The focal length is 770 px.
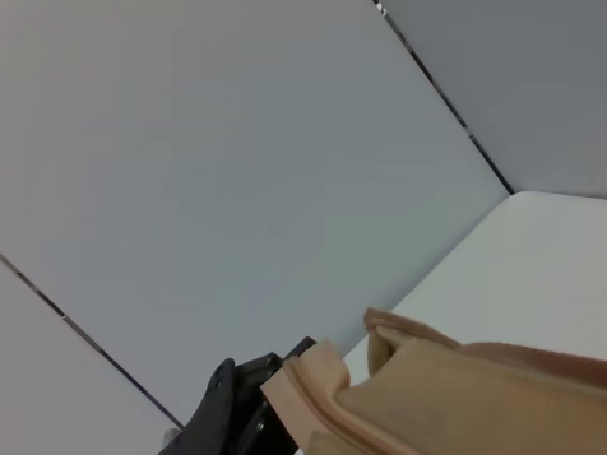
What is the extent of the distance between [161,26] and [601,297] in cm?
42.5

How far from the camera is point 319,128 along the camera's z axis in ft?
2.41

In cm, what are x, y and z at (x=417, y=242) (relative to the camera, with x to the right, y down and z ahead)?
(11.7, 1.6, 78.3)

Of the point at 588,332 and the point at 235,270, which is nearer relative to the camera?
the point at 588,332

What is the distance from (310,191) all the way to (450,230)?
157 mm

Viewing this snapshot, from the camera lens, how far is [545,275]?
62.9 cm

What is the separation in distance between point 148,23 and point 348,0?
0.19 metres

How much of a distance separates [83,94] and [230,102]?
126 mm

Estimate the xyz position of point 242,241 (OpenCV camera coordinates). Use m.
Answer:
(-0.057, 0.013, 0.730)

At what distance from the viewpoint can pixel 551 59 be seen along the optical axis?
0.57m

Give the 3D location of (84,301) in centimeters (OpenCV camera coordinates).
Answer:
(-19.3, 6.5, 69.5)

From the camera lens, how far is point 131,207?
693 millimetres

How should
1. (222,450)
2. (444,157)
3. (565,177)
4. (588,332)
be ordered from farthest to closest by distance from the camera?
(444,157)
(565,177)
(588,332)
(222,450)

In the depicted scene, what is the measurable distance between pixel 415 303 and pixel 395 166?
0.453 feet

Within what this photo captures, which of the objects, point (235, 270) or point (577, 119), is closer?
point (577, 119)

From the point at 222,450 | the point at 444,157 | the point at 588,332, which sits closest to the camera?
the point at 222,450

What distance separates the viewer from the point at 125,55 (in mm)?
671

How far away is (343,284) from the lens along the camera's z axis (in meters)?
0.77

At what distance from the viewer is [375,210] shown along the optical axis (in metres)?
0.77

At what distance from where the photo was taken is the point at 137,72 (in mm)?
676

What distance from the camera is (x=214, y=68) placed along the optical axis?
2.285 feet

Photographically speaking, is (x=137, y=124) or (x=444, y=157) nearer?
(x=137, y=124)

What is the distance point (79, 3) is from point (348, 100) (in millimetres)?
253
